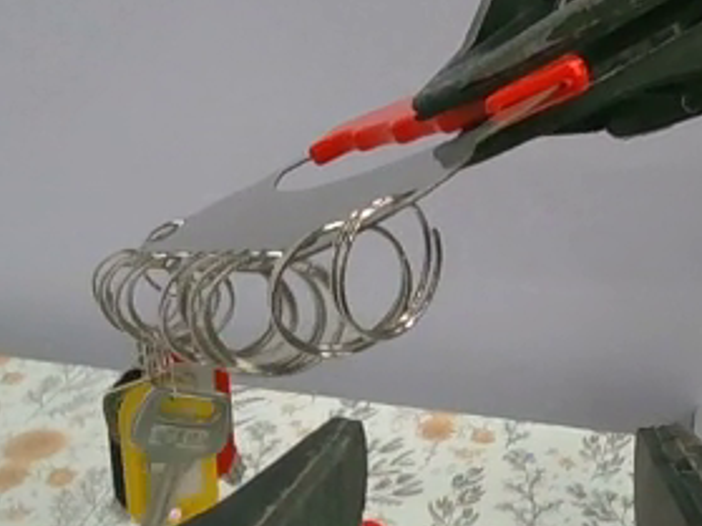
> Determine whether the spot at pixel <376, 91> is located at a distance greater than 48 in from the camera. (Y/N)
N.
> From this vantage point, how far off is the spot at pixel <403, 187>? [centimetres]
18.0
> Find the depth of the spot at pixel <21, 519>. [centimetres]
69.1
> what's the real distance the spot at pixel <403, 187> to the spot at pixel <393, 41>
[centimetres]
57.6
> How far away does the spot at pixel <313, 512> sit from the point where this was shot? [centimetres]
11.8
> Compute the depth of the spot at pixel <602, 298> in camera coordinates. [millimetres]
758
